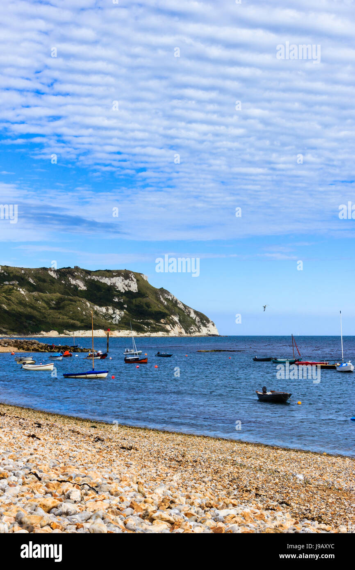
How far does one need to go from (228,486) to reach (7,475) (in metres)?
8.18

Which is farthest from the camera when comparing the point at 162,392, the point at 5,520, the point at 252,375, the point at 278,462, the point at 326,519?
the point at 252,375

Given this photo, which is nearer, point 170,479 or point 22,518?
point 22,518

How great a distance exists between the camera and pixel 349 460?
74.3 feet

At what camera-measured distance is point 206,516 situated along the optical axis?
1049cm

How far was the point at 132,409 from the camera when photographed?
39375 millimetres

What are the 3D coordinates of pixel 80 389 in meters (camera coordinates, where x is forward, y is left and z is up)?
(53.97, 12.47, -13.48)

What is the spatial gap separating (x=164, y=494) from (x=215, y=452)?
11.1 metres

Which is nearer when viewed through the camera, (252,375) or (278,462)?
(278,462)

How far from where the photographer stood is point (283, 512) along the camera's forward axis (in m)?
12.8

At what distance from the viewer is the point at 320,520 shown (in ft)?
41.6

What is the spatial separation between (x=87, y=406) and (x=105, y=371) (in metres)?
26.7

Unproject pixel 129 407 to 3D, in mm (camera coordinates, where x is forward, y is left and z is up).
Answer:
(40062, 4581, -11777)

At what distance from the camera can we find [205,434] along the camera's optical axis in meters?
29.1

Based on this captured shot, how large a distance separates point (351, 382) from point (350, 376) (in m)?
12.2

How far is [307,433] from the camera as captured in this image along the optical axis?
29906mm

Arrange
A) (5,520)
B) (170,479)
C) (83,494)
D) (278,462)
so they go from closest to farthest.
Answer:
(5,520) < (83,494) < (170,479) < (278,462)

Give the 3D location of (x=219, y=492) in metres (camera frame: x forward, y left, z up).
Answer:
(14.77, -1.50, -7.33)

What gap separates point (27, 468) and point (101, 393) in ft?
126

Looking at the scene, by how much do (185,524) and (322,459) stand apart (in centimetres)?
1586

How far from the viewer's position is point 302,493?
15852mm

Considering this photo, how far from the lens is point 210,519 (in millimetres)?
9898

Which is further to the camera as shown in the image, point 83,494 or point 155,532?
point 83,494
